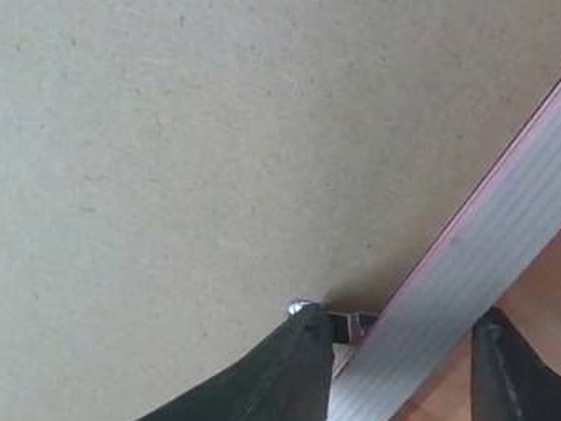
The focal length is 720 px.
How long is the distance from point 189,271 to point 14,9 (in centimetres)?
6.4

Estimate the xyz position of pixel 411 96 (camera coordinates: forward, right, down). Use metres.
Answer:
(0.130, 0.024, -0.021)

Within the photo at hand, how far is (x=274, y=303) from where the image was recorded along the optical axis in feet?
0.54

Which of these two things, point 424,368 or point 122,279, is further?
point 122,279

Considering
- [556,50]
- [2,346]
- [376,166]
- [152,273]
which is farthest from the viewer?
[2,346]

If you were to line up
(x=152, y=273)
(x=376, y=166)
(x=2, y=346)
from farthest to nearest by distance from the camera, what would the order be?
(x=2, y=346)
(x=152, y=273)
(x=376, y=166)

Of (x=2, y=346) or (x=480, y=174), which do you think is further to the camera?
(x=2, y=346)

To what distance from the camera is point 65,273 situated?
185mm

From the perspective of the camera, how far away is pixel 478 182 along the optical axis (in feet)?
0.43

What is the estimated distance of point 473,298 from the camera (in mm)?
131

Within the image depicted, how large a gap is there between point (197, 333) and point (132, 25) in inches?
2.84

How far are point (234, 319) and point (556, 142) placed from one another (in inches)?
3.50

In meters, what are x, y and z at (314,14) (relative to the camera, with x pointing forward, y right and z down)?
(0.131, 0.007, -0.035)

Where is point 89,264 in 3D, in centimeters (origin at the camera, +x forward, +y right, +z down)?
(18.1, -4.4, 1.3)

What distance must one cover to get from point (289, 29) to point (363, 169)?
0.03m

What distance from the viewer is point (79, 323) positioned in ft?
0.63

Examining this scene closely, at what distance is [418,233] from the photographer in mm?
142

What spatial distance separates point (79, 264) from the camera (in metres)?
0.18

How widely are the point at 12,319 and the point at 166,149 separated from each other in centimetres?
7.4

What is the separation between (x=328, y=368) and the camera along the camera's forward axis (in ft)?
0.47

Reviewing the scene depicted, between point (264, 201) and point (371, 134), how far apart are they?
0.03 m

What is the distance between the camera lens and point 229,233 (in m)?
0.16

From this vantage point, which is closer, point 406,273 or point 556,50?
point 556,50
